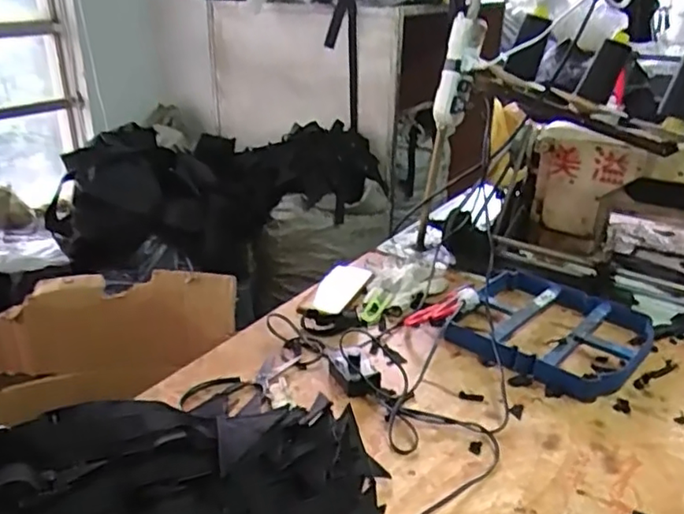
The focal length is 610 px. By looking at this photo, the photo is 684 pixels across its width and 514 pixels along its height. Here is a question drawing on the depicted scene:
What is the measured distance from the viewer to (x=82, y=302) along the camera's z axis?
1323mm

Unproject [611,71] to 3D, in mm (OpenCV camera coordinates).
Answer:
(413, -284, 936)

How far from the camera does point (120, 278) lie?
1.621 metres

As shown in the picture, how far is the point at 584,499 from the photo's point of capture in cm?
62.4

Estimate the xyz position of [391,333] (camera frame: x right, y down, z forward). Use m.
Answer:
(0.072, 0.113, 0.896)

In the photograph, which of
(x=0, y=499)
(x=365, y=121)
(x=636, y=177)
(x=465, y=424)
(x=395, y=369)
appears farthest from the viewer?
(x=365, y=121)

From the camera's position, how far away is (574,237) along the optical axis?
3.829ft

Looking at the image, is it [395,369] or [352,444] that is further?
[395,369]

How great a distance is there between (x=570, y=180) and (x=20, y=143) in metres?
2.053

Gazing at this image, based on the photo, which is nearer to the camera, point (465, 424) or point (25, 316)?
point (465, 424)

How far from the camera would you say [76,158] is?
1653mm

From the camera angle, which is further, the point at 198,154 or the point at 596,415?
the point at 198,154

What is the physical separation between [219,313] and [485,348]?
26.30 inches

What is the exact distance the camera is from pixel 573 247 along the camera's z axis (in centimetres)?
117.2

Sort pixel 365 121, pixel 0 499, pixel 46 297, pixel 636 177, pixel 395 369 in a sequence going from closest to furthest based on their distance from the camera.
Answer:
pixel 0 499 < pixel 395 369 < pixel 636 177 < pixel 46 297 < pixel 365 121

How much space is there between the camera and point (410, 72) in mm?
2209

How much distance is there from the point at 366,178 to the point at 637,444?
1.165m

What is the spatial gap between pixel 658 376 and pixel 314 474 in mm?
509

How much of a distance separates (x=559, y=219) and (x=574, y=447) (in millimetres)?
575

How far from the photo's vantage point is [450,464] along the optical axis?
665 mm

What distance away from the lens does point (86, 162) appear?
168.1 cm

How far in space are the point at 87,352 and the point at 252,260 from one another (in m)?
0.561

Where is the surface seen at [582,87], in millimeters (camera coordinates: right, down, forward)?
(379, -266, 960)
